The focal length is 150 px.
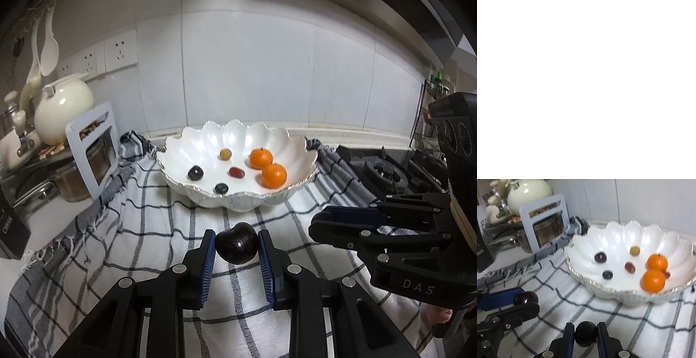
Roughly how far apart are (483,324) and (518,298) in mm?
54

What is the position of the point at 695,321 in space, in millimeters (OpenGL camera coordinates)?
(176, -78, -175)

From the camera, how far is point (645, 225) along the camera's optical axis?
0.400m

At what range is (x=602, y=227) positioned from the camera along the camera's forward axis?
47.5cm

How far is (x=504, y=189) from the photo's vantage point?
41.8cm

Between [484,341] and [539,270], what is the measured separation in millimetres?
307

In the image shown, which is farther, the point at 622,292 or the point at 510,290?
the point at 622,292

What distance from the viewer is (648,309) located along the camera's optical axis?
8.90 inches

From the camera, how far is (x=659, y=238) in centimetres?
35.3

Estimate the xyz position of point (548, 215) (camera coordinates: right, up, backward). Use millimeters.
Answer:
(-119, 169, -429)

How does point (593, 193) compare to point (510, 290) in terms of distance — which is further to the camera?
point (593, 193)

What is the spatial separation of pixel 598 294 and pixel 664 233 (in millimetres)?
257

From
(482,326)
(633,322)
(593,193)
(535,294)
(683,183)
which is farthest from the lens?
(593,193)

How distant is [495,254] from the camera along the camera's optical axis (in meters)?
0.576

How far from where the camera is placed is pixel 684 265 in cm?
26.5

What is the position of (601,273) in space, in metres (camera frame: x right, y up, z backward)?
(0.033, -0.011, -0.319)

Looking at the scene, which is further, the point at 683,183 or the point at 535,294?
the point at 683,183

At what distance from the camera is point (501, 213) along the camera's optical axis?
1.567ft

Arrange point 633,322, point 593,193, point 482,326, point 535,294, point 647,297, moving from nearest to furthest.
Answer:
point 482,326, point 535,294, point 647,297, point 633,322, point 593,193

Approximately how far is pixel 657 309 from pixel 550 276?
0.835 ft

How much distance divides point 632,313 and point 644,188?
1.071 ft

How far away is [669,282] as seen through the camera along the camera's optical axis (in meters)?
0.260

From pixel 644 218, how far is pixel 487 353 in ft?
1.469
